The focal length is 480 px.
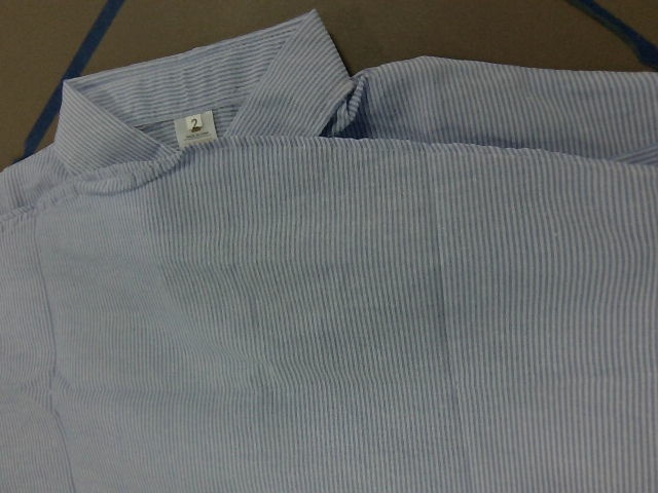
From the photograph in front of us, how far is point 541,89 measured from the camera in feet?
0.769

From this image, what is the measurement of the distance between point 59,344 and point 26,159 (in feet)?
0.393

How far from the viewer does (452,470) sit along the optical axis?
0.816ft

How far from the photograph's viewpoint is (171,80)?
0.277 m

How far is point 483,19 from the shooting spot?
0.788ft

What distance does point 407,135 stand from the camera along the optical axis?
249 mm

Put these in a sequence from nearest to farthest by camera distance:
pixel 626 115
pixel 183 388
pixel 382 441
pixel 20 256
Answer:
1. pixel 626 115
2. pixel 382 441
3. pixel 183 388
4. pixel 20 256

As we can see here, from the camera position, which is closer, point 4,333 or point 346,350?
point 346,350

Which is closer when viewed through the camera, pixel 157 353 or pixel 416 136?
pixel 416 136

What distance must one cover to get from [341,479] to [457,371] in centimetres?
8.9

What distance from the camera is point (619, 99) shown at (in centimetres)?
22.6

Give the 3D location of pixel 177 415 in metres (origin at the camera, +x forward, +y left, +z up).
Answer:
(0.284, 0.092, -0.102)

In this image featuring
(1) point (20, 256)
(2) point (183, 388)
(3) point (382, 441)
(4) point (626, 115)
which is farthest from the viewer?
(1) point (20, 256)

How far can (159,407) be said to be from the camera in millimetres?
288

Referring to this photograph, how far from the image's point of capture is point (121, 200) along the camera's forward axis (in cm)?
26.8

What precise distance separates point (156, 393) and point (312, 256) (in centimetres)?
13.3

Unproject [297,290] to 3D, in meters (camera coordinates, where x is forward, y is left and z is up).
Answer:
(0.254, 0.017, -0.024)

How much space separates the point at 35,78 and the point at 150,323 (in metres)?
0.172

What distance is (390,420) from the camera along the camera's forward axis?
0.254 metres

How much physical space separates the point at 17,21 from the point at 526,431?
384mm

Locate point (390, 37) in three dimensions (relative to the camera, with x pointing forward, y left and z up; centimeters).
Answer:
(25.1, -3.2, 11.0)

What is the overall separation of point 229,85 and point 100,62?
8.8 centimetres
